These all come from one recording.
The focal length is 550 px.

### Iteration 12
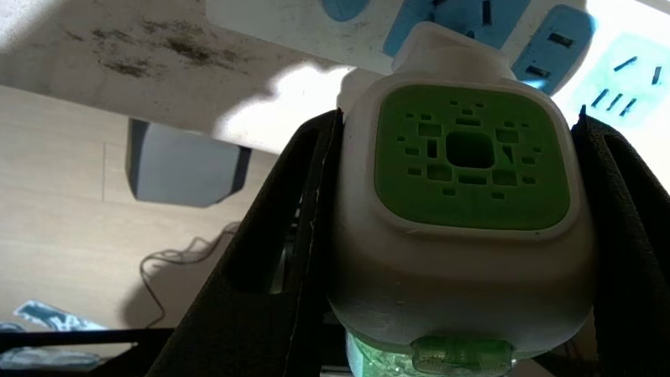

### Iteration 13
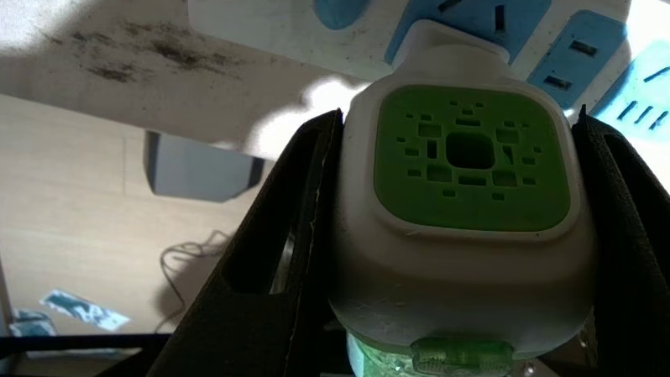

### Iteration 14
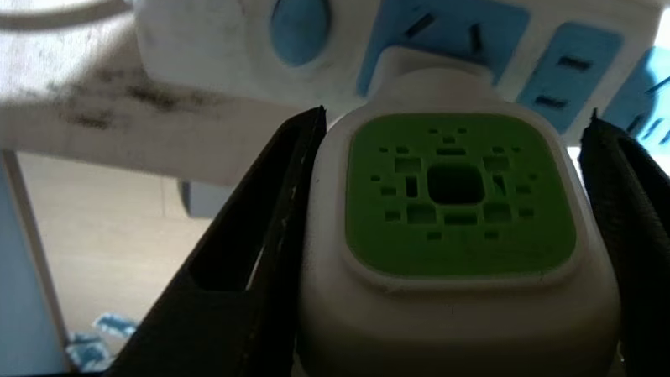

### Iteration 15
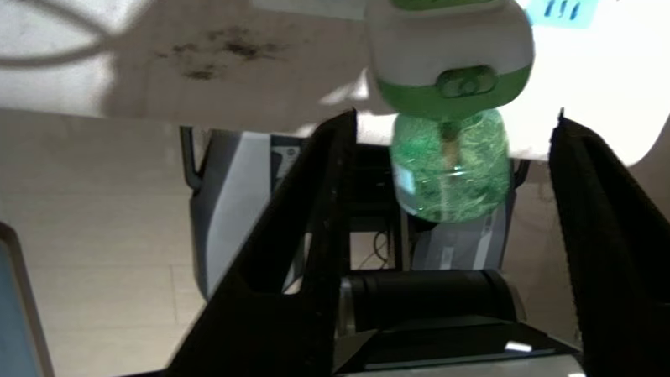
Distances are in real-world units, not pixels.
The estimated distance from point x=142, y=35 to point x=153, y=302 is one thousand two hundred twelve millimetres.
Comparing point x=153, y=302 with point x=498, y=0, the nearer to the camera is point x=498, y=0.
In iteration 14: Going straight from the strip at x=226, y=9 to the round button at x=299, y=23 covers seventeen millimetres.
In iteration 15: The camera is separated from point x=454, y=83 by one hundred fifty millimetres.
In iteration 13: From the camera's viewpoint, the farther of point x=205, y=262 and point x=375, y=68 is point x=205, y=262.
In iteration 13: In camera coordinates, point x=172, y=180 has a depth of one thousand four millimetres.
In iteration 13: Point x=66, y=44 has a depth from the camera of one hundred eighty-five millimetres.
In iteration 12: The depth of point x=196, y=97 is two hundred nineteen millimetres.
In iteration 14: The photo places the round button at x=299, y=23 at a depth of one hundred twenty-eight millimetres.
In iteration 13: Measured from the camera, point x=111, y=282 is one thousand six hundred eighty-nine millimetres away.
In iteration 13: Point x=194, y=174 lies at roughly nine hundred eighty-nine millimetres from the camera.
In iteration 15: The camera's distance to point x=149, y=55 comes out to two hundred sixty-eight millimetres.
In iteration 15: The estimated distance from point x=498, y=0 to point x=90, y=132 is one thousand seventy-six millimetres.
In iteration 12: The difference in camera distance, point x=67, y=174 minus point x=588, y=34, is one thousand one hundred ninety-eight millimetres.
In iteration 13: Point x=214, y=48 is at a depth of one hundred eighty-five millimetres.
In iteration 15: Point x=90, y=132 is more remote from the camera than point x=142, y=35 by eight hundred forty-two millimetres.
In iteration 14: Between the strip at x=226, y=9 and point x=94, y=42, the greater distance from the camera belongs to point x=94, y=42.
